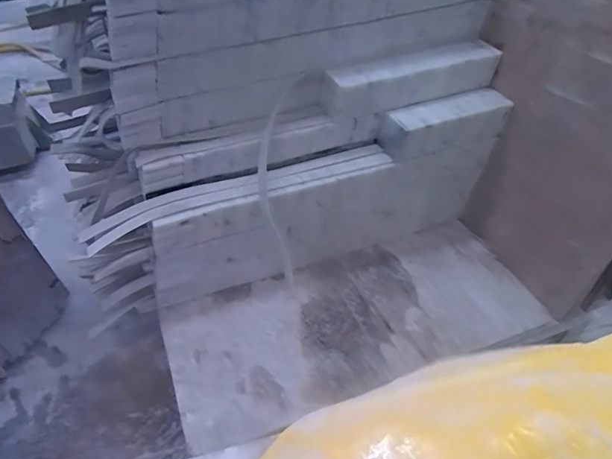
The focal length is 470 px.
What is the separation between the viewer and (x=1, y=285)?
4.339 ft

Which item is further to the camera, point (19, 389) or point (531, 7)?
point (19, 389)

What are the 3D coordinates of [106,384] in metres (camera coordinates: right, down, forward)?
(-0.610, 0.473, 1.415)

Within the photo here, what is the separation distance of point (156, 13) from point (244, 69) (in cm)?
25.1

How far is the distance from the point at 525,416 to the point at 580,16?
0.971 m

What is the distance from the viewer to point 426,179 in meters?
1.369

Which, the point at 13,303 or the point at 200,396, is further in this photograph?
the point at 13,303

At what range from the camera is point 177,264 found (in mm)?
1214

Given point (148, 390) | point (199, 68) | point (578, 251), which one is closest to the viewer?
point (199, 68)

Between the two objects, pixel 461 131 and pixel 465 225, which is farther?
pixel 465 225

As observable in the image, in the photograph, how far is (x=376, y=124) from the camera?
1.299 meters

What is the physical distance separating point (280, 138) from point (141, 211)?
39.6 centimetres

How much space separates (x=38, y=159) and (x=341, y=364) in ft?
6.027

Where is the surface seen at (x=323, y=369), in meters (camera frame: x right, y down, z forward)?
(0.039, 0.342, 1.170)

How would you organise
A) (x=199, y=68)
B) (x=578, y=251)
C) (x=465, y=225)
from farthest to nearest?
(x=465, y=225), (x=578, y=251), (x=199, y=68)

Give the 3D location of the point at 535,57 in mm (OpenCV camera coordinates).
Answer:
(589, -446, 1226)

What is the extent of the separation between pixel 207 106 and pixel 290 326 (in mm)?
622

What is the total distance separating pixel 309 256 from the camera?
1378mm

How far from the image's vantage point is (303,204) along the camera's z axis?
4.074 ft

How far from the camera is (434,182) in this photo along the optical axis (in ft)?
4.572

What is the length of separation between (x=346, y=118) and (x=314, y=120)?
87mm

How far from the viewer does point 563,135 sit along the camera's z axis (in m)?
1.188

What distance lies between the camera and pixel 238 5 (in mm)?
1044
